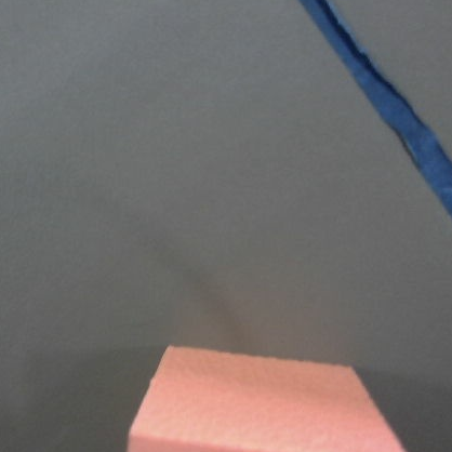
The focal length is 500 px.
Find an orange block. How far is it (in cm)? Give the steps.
Location: (229, 425)
Endpoints: (133, 422), (385, 422)
Size in pixels = 385 - 133 = 252 px
True size: about 6.0 cm
Depth = focal length * true size / size in pixels = 500 * 6.0 / 252 = 11.9 cm
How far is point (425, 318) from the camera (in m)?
0.156
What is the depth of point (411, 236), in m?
0.154
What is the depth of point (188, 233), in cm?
15.9
